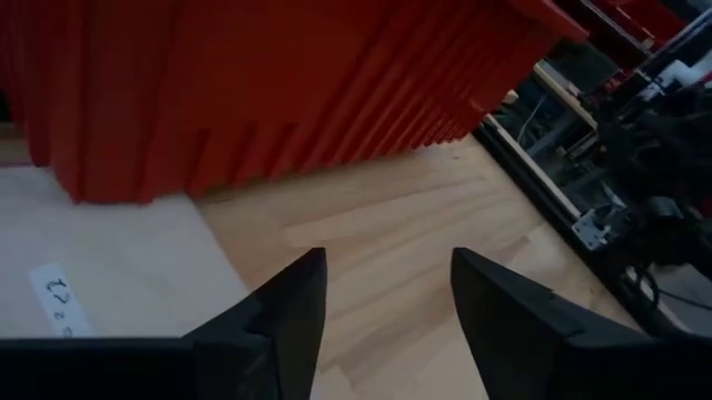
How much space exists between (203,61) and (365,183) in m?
0.282

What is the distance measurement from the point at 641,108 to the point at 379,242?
252.9cm

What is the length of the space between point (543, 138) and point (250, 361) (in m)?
3.311

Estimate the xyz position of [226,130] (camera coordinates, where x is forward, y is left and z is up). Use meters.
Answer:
(0.222, 0.082, 0.045)

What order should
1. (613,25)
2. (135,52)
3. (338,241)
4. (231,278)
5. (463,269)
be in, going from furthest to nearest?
(613,25) → (338,241) → (231,278) → (135,52) → (463,269)

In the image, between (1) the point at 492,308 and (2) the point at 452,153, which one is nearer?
(1) the point at 492,308

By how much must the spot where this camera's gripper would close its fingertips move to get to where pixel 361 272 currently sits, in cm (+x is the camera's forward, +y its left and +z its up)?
(23.4, 0.8, -4.7)

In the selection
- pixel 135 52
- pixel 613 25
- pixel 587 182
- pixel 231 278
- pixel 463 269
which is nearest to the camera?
pixel 463 269

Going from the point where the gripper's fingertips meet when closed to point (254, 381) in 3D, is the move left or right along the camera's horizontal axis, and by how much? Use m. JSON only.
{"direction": "left", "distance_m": 0.025}

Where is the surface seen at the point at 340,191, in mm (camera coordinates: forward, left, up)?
(402, 20, 13)

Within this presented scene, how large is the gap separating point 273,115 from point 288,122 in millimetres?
20

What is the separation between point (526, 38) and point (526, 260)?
305 mm

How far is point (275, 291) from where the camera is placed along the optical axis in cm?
7.5

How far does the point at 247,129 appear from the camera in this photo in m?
0.233

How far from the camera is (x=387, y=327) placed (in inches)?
12.64

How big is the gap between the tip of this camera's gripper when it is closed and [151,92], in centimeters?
14.5

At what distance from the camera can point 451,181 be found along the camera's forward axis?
55.2cm

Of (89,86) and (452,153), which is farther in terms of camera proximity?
(452,153)

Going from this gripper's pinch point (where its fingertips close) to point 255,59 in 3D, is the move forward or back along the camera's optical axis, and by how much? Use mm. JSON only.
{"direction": "forward", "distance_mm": 77}

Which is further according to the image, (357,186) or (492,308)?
(357,186)

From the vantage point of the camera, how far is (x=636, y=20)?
327.4cm

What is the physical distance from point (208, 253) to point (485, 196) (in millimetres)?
463

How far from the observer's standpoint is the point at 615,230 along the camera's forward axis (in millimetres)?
637

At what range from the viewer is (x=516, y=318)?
70 mm

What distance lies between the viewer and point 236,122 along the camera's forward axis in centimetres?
22.1

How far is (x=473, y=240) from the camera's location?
1.586ft

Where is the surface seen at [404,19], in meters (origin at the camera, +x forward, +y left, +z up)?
(0.230, -0.029, 0.118)
